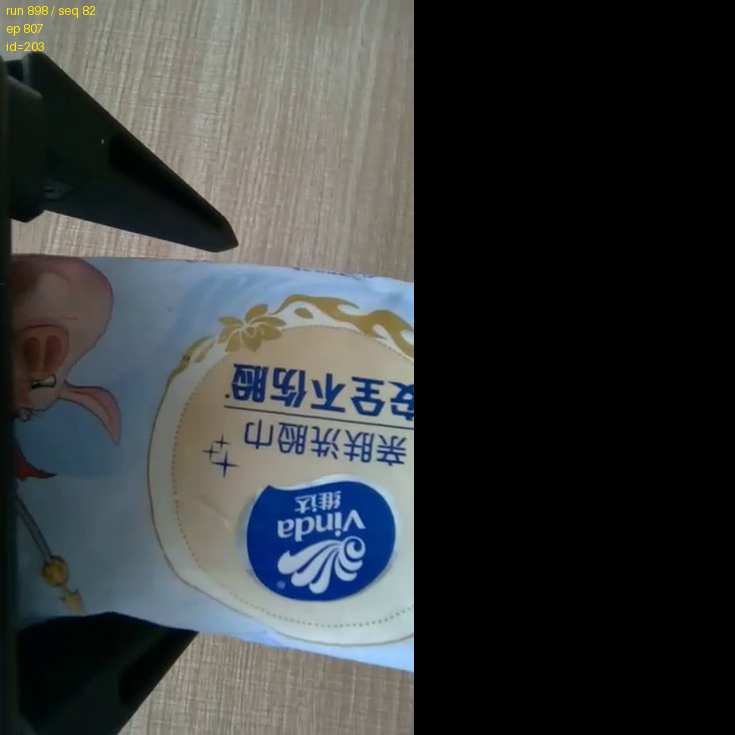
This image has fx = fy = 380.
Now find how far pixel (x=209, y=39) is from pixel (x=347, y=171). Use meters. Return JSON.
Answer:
{"value_m": 0.101}
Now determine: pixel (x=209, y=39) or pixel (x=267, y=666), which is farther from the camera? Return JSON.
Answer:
{"value": "pixel (x=209, y=39)"}
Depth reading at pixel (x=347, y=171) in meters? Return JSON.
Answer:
{"value_m": 0.176}
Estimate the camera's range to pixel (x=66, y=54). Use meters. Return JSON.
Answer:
{"value_m": 0.189}
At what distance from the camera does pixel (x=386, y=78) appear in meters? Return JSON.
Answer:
{"value_m": 0.184}
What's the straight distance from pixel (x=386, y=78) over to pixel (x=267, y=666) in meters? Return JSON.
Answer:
{"value_m": 0.267}
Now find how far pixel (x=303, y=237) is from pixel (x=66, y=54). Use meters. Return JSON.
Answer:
{"value_m": 0.154}
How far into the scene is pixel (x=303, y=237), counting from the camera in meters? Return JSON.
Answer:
{"value_m": 0.171}
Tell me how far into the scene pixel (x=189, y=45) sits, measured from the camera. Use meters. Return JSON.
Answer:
{"value_m": 0.190}
